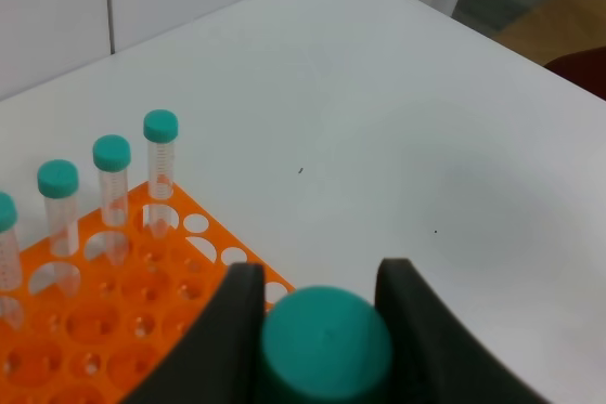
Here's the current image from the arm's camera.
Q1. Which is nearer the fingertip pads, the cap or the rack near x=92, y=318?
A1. cap

